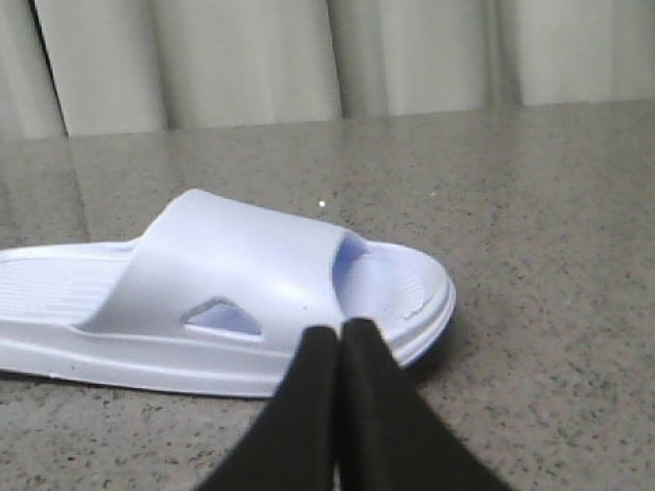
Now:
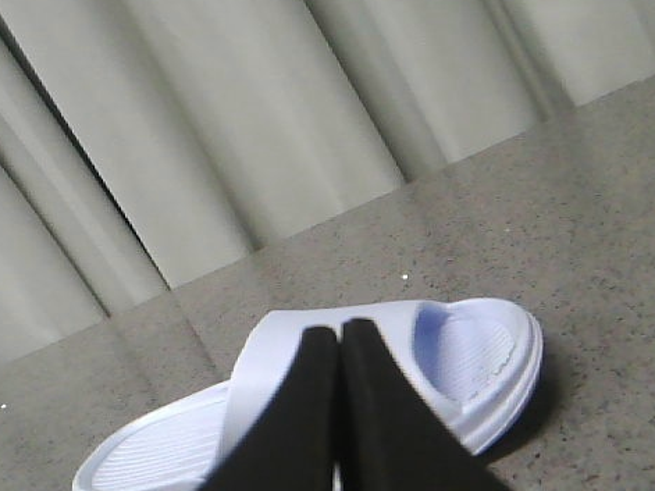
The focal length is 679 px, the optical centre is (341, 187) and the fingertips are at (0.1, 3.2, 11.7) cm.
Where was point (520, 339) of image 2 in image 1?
[436, 295]
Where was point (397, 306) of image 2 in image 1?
[323, 228]
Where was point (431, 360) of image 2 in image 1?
[339, 288]
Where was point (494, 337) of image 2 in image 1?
[405, 285]
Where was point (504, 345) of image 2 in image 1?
[415, 296]
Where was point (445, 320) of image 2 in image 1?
[361, 256]
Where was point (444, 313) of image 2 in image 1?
[362, 249]
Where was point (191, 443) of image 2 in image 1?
[65, 290]
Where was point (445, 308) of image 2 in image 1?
[365, 244]
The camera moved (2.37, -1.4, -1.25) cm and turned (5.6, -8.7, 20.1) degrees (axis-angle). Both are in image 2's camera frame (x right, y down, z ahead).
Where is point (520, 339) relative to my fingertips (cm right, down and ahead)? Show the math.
Same point in image 1: (436, 295)
Lens distortion: small
With the camera's turn undone = (436, 295) rotated by (-5.6, 8.7, -20.1) degrees = (591, 308)
Parallax in x = 591 − 520 = 71 px
Pixels from centre = 591 − 341 = 250 px
Depth = (focal length × move right − pixels from centre × move ahead) ÷ parallax = (679 × 2.37 − 250 × (-1.25)) ÷ 71 = (1609.23 − (-312.5)) ÷ 71 = 1921.73 ÷ 71 = 27.1 cm
Right of the camera = (x − centre x) × depth ÷ focal length = (520 − 341) × 27.1 ÷ 679 = 7.1 cm
Down from the camera = (y − centre y) × depth ÷ focal length = (339 − 187) × 27.1 ÷ 679 = 6.1 cm
Offset = (right, down, depth) − fingertips = (7.1, 6.1, 27.1) − (0.1, 3.2, 11.7) = (7.0, 2.9, 15.4) cm
Would closing now pinch that exact spot? no
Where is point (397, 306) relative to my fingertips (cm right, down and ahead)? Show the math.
Same point in image 1: (323, 228)
Lens distortion: small
With the camera's turn undone = (323, 228) rotated by (-5.6, 8.7, -20.1) degrees = (452, 280)
Parallax in x = 452 − 397 = 55 px
Pixels from centre = 452 − 341 = 111 px
Depth = (focal length × move right − pixels from centre × move ahead) ÷ parallax = (679 × 2.37 − 111 × (-1.25)) ÷ 55 = (1609.23 − (-138.75)) ÷ 55 = 1747.98 ÷ 55 = 31.8 cm
Right of the camera = (x − centre x) × depth ÷ focal length = (397 − 341) × 31.8 ÷ 679 = 2.6 cm
Down from the camera = (y − centre y) × depth ÷ focal length = (306 − 187) × 31.8 ÷ 679 = 5.6 cm
Offset = (right, down, depth) − fingertips = (2.6, 5.6, 31.8) − (0.1, 3.2, 11.7) = (2.5, 2.4, 20.1) cm
Would closing now pinch that exact spot? no
